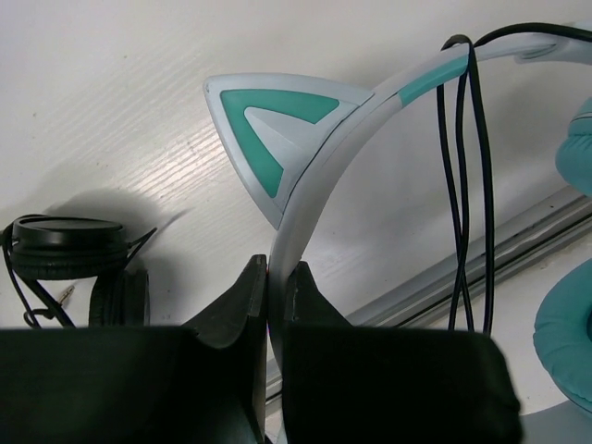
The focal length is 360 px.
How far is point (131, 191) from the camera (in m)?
0.272
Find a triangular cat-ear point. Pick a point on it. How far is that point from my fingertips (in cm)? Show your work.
Where the fingertips would meet: pixel (281, 266), depth ≈ 14.9 cm
Triangular cat-ear point: pixel (274, 119), depth ≈ 11.2 cm
Ahead = object depth - fingertip depth = 11.2 - 14.9 = -3.7 cm
Right of the fingertips ≈ -0.1 cm
Down from the fingertips ≈ -4.9 cm
Straight-line distance = √(ahead² + right² + down²) = √((-3.7)² + (-0.1)² + (-4.9)²) = 6.1 cm
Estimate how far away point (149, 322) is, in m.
0.301
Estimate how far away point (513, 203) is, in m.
0.287
